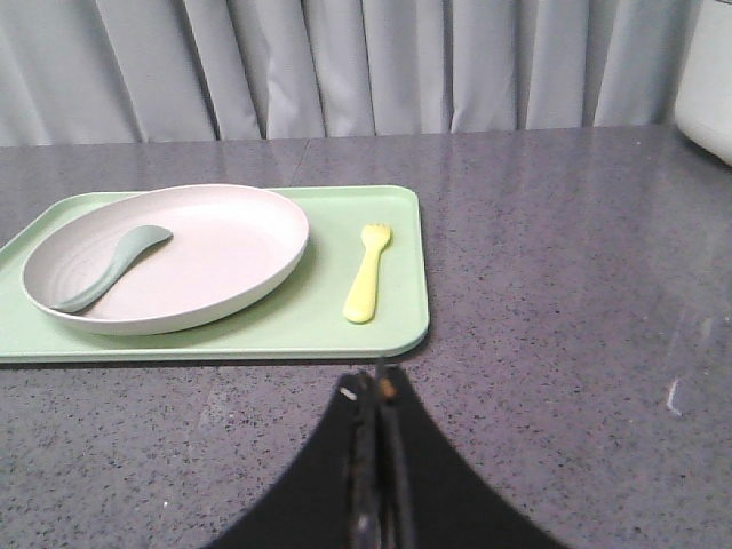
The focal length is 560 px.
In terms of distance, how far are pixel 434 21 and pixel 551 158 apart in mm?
223

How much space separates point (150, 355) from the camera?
377mm

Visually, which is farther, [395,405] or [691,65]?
[691,65]

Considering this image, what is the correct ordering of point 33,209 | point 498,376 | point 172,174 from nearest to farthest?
point 498,376 < point 33,209 < point 172,174

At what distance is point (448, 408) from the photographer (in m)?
0.336

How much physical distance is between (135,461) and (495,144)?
564mm

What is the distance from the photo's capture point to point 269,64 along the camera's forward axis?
743 mm

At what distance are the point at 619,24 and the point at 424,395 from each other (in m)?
0.568

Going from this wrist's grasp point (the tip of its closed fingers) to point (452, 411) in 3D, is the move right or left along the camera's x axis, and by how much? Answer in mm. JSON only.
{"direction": "right", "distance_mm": 50}

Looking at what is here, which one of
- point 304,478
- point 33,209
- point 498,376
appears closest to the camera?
point 304,478

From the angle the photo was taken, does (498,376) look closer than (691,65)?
Yes

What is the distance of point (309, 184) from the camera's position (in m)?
0.642

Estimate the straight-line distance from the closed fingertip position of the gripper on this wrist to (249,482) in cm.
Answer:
21.1

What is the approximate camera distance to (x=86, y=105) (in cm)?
78.0

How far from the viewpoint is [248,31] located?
725 mm

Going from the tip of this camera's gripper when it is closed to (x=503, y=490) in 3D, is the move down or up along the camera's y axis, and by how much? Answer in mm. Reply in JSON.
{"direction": "down", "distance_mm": 84}

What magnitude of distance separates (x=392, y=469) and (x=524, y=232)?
463mm

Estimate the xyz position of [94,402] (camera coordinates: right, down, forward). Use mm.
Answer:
(-169, 89, 358)

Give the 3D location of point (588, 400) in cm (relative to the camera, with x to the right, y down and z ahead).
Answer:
(13.4, 8.3, 33.5)

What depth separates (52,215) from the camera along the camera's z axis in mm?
581

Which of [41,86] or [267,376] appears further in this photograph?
[41,86]

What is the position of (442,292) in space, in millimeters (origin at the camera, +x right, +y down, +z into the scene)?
(63, 24, 441)

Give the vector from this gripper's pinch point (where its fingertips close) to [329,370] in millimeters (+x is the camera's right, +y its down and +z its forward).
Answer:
(-24, 40, 254)

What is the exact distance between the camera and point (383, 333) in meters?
0.396

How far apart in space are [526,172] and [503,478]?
1.388 ft

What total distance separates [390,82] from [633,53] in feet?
0.995

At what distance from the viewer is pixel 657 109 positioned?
747 millimetres
